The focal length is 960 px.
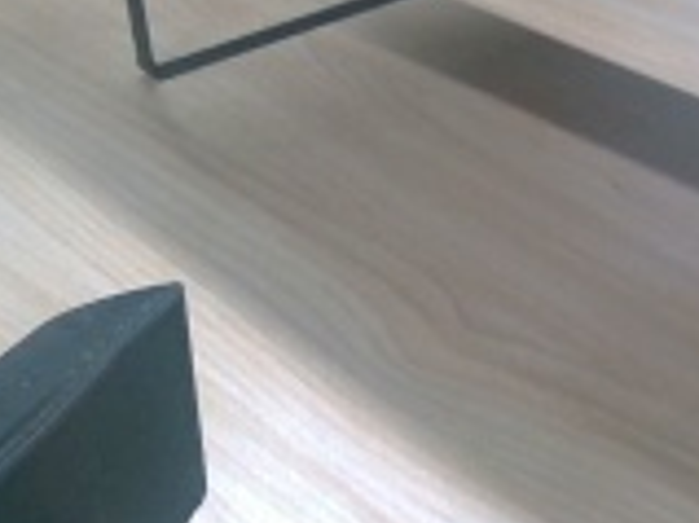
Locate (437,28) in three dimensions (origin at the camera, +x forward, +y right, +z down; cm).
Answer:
(64.5, 6.0, -15.7)

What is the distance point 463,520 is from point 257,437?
8.4cm

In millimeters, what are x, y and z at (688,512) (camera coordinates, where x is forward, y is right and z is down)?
(310, 115, 86)

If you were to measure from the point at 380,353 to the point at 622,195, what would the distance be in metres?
0.164

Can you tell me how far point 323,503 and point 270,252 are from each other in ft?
0.489

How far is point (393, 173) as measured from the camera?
500 millimetres

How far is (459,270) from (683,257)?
0.105 meters

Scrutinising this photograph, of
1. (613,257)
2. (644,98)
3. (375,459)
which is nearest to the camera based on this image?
(375,459)

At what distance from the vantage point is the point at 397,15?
2.181 feet

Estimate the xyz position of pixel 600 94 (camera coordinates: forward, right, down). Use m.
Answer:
(0.558, 0.150, -0.101)

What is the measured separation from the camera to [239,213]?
0.478m

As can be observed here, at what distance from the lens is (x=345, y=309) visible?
0.413 m

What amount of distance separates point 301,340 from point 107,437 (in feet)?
1.039

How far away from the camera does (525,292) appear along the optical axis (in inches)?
16.34

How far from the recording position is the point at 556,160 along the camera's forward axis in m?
0.502

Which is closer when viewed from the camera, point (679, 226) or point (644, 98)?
point (679, 226)

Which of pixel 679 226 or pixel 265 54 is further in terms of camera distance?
pixel 265 54

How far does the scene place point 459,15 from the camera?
662mm

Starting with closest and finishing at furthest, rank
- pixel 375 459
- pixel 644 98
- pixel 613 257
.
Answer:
pixel 375 459 → pixel 613 257 → pixel 644 98

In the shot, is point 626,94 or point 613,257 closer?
point 613,257

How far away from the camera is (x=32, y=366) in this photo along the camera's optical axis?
8.3cm

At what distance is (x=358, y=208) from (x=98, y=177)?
0.436ft

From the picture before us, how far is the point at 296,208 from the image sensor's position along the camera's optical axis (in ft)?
1.566
